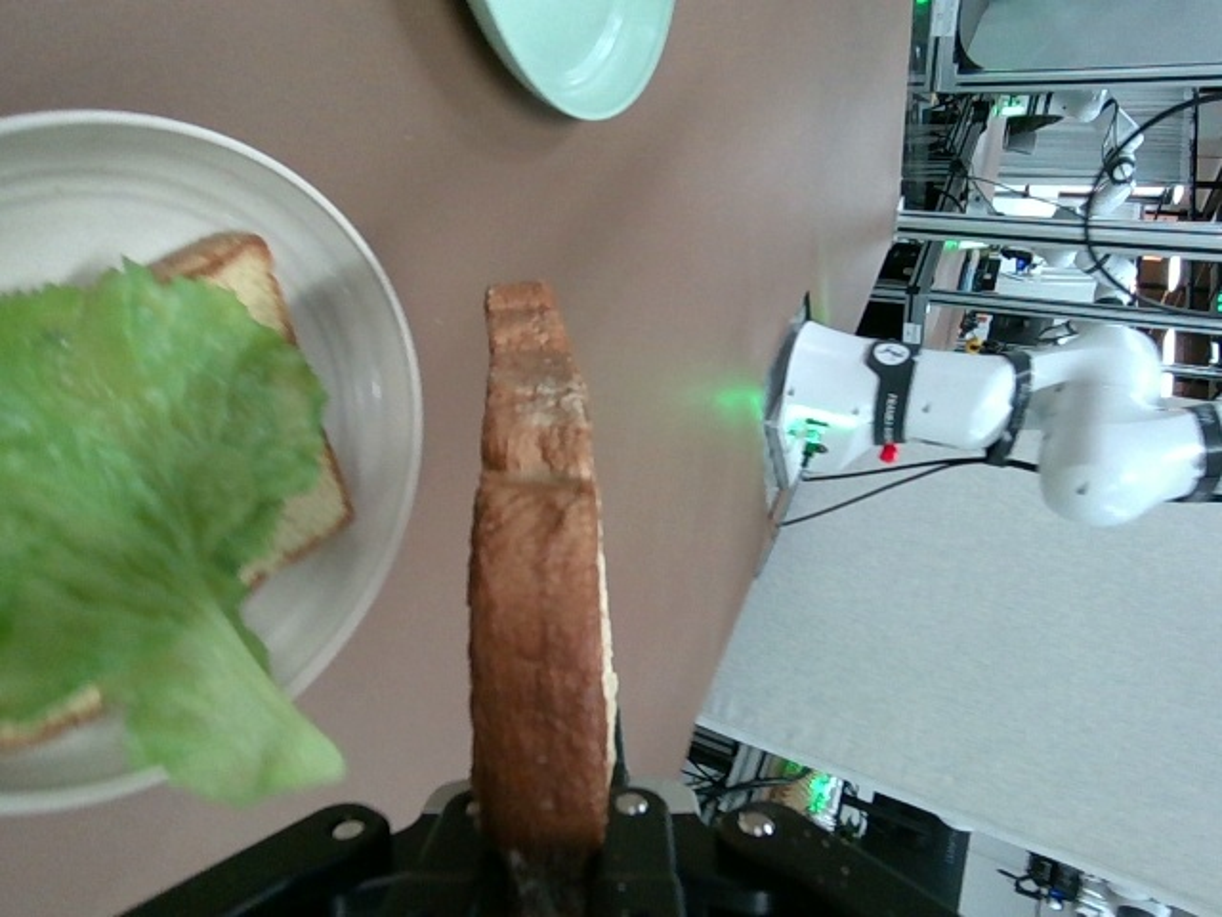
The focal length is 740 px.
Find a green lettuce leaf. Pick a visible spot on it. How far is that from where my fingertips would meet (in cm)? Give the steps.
Where the fingertips would meet: at (570, 746), depth ≈ 16.4 cm
Green lettuce leaf: at (163, 415), depth ≈ 19.6 cm
Ahead = object depth - fingertip depth = 19.6 - 16.4 = 3.2 cm
Right of the fingertips ≈ -11.1 cm
Down from the fingertips ≈ -7.6 cm
Distance = sqrt(ahead^2 + right^2 + down^2) = sqrt(3.2^2 + (-11.1)^2 + (-7.6)^2) = 13.8 cm
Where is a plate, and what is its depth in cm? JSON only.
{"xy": [104, 190], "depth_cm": 20.1}
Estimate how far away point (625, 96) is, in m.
0.392
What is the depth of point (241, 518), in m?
0.223
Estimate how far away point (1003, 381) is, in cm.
78.8
